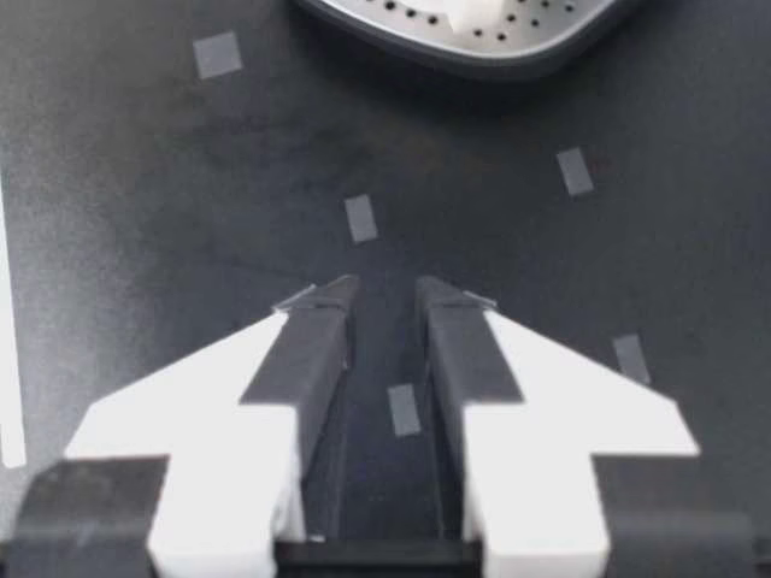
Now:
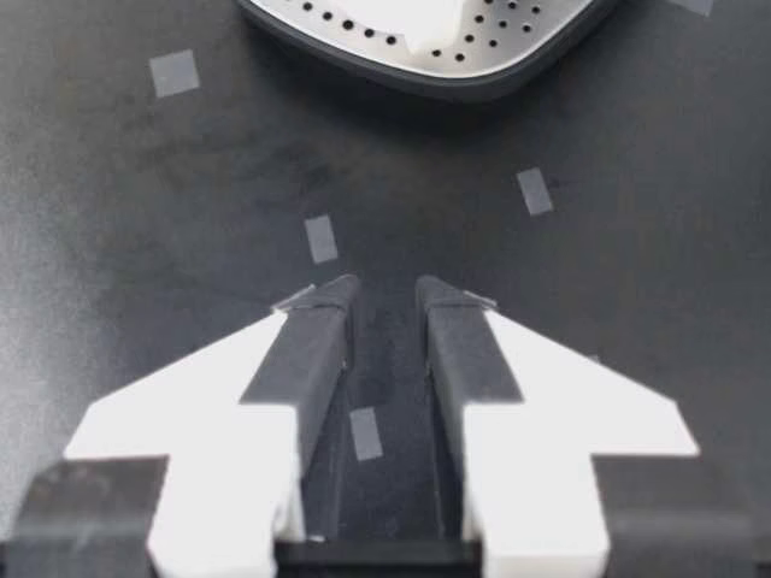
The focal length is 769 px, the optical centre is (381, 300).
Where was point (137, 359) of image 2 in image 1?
[181, 335]
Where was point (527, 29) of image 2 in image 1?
[569, 9]
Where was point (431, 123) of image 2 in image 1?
[471, 104]
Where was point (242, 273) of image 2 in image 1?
[283, 252]
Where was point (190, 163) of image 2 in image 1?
[233, 143]
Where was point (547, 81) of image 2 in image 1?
[588, 61]
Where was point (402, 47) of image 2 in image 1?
[445, 27]
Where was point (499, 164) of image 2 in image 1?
[538, 145]
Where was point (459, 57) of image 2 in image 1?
[501, 36]
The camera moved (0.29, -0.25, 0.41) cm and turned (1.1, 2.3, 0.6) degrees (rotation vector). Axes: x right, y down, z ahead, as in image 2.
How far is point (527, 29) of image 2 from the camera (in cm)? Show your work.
Match in image 1: (569, 9)
Lens distortion: small
Without the rotation = (569, 9) rotated by (-1.1, -2.3, -0.6) degrees = (532, 26)
Disparity in x = 532 - 527 = 5 px, too small to triangulate
Depth ~ 29.7 cm
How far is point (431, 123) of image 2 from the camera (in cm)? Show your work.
Match in image 1: (471, 104)
Lens distortion: small
Without the rotation = (471, 104) rotated by (-1.1, -2.3, -0.6) degrees = (438, 120)
Disparity in x = 438 - 431 = 7 px, too small to triangulate
Depth ~ 32.3 cm
